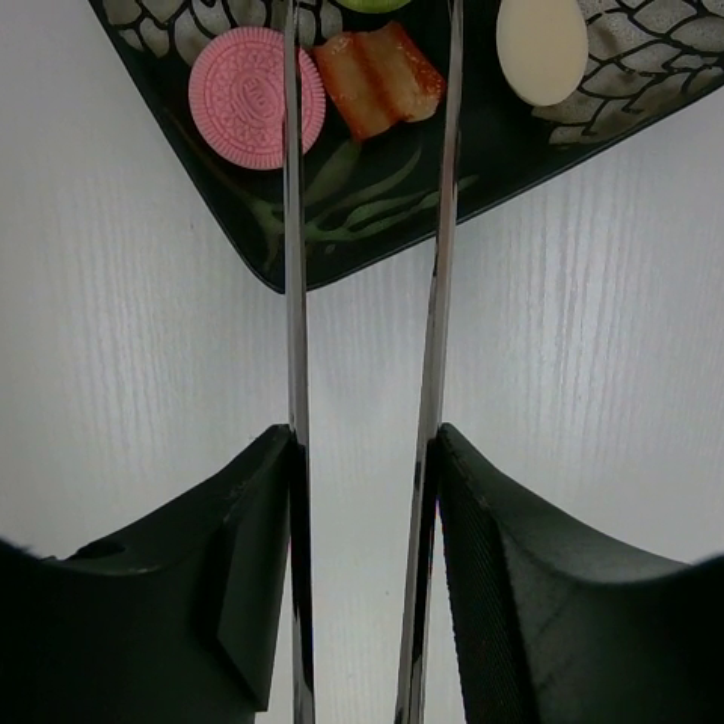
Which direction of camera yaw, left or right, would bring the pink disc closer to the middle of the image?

left

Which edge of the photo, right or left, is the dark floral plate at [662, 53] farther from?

left

